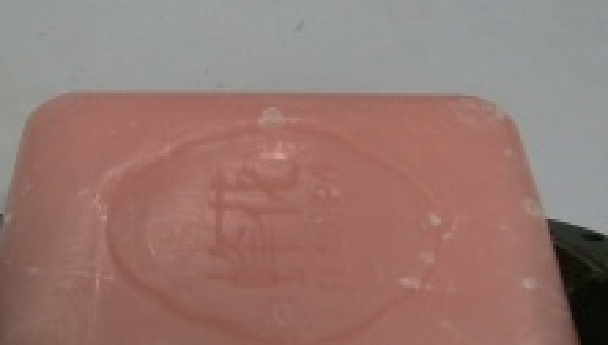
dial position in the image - not in this picture
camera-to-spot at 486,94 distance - 0.13 meters
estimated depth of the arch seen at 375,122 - not visible
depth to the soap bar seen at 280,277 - 0.07 meters
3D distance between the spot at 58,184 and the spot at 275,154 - 0.03 meters
